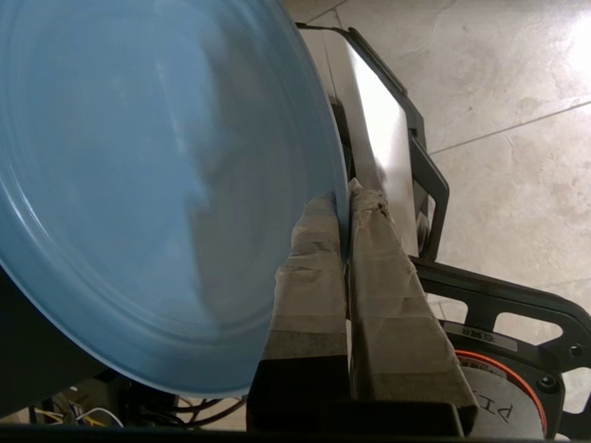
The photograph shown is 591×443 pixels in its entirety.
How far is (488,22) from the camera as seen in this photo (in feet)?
2.161

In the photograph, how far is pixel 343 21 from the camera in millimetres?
756

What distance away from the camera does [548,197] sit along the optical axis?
738 mm

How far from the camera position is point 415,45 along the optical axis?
0.713 m

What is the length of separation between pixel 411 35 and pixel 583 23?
0.887 ft

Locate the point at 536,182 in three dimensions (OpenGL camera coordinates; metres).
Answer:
(0.460, 0.074, -0.735)

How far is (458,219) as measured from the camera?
81.3cm

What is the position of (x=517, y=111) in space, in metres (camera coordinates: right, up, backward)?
(0.400, 0.199, -0.696)

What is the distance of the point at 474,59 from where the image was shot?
687 mm

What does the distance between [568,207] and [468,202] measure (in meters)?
0.181

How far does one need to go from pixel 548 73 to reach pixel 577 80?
4.8cm

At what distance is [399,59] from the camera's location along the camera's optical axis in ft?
2.407

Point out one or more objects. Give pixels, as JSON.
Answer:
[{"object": "plate", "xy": [119, 184]}]

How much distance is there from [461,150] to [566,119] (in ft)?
0.589

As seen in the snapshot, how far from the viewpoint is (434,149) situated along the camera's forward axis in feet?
2.535

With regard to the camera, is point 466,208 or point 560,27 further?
point 466,208
